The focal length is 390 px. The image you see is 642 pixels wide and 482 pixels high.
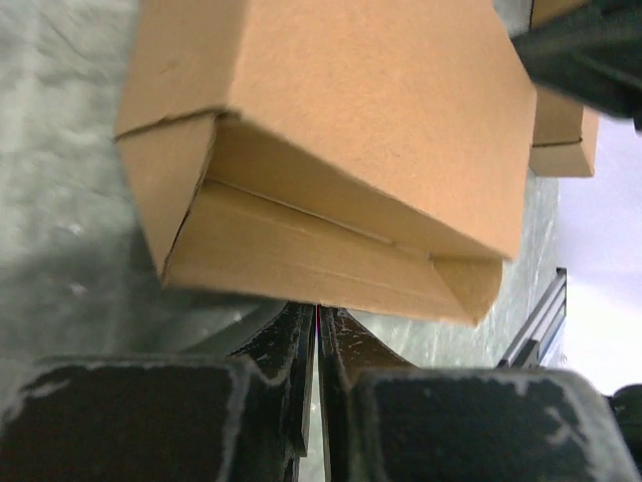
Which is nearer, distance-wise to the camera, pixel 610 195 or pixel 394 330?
pixel 394 330

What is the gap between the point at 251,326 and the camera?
140mm

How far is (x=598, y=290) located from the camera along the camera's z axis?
0.563 metres

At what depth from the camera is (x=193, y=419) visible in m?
0.031

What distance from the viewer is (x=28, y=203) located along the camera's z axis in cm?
8.8

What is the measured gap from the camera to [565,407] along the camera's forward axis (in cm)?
3.2

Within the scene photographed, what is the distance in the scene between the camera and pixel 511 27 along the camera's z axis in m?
0.326

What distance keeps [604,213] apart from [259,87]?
600 millimetres

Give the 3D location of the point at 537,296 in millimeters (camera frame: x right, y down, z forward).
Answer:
(259, 63, 465)

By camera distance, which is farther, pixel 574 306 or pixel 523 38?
pixel 574 306

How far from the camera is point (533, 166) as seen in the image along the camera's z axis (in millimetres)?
391

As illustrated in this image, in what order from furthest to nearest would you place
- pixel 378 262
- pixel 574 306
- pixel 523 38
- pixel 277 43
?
1. pixel 574 306
2. pixel 523 38
3. pixel 378 262
4. pixel 277 43

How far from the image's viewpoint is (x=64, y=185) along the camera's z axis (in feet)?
0.307

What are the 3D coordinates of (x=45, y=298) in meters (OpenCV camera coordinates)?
(-0.065, 0.013, 0.092)

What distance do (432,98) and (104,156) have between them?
0.095m

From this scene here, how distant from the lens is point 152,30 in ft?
0.317

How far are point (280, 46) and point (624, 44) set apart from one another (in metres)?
0.163

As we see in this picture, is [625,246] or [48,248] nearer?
[48,248]

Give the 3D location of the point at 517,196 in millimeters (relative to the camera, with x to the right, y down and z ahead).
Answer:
(85, -20, 169)

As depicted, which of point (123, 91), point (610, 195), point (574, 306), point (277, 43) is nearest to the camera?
point (277, 43)

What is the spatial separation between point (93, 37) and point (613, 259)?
643mm

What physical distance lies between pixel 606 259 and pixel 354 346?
1.977ft

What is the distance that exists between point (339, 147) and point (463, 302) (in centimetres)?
10.8
